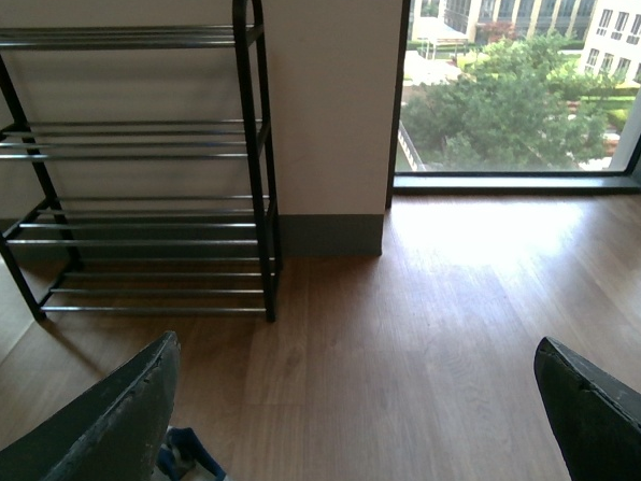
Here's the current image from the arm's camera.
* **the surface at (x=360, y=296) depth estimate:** 0.915m
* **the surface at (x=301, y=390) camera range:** 0.716m
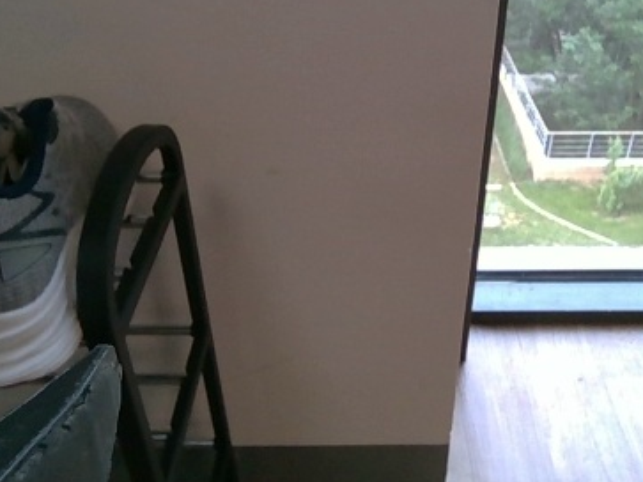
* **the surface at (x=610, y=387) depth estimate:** 1.027m
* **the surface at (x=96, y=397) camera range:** 0.093m
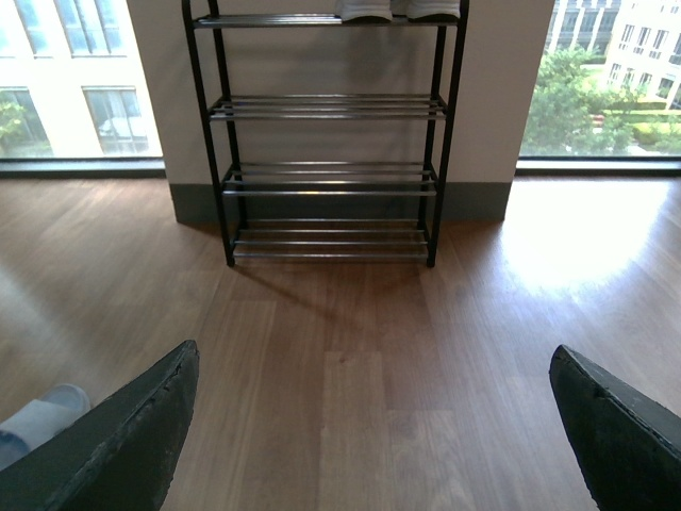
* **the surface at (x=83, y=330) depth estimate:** 0.851m
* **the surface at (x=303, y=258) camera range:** 1.102m
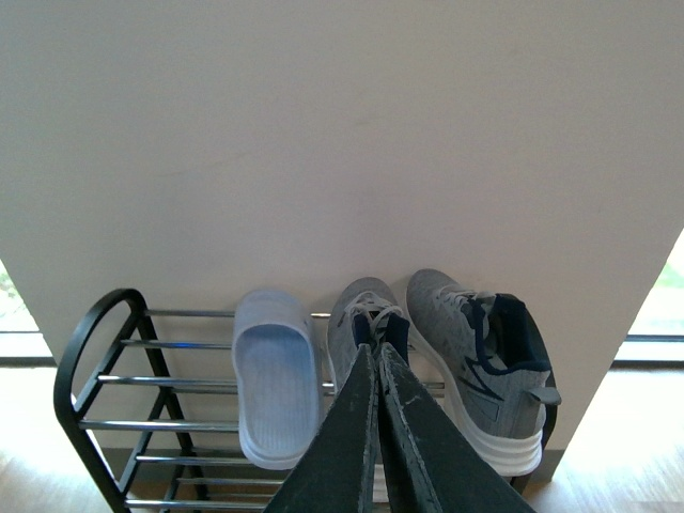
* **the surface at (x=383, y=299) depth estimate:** 0.449m
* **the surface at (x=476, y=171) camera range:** 0.493m
